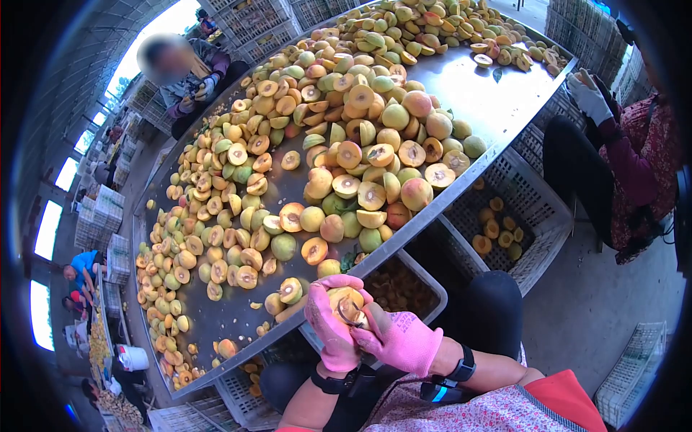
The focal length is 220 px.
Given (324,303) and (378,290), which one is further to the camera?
(378,290)

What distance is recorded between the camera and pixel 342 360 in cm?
28.0

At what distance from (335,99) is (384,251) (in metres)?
0.439

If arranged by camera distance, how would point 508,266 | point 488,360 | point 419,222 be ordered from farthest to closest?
point 508,266, point 419,222, point 488,360

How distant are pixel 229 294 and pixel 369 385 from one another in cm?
44.3

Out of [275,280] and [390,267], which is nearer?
[275,280]

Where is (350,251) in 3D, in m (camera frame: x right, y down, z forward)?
(-0.008, 0.060, 0.460)

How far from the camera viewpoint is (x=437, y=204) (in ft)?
1.264

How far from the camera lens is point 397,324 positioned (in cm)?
27.0

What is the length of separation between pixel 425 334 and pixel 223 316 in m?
0.532

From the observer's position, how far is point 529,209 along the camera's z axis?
24.00 inches

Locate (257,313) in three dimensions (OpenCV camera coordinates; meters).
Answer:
(-0.237, 0.224, 0.477)

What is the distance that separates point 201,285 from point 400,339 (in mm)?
615

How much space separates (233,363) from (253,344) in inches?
4.07

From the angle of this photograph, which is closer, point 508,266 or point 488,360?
point 488,360

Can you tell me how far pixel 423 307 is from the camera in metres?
0.640

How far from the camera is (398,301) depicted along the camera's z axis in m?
0.665

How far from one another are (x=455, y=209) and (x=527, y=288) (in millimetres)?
432

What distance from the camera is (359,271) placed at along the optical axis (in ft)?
1.274

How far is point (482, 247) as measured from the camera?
0.685 m

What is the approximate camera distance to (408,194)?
404 mm

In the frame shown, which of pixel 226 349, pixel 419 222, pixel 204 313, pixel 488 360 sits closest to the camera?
pixel 488 360

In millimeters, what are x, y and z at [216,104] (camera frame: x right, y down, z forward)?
(-673, -577, 818)
